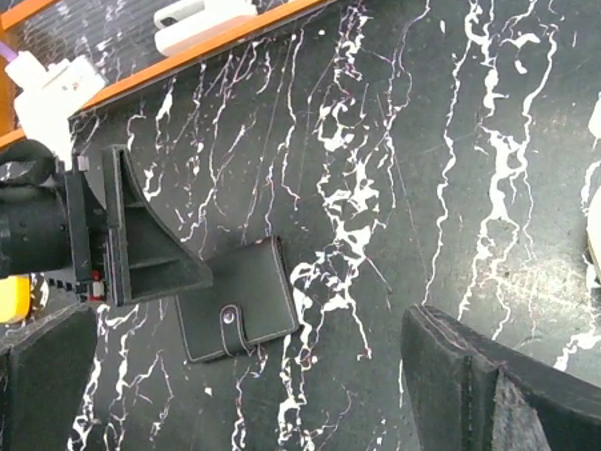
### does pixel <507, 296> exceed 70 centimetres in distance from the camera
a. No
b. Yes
a.

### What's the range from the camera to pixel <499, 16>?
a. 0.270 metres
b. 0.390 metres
b.

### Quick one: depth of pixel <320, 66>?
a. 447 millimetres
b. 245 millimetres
a.

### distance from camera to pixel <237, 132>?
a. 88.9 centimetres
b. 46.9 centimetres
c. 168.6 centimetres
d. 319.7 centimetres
b.

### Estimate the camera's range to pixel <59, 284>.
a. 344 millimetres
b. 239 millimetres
a.

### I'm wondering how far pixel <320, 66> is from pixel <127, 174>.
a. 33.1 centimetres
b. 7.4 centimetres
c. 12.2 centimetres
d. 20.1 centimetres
d.

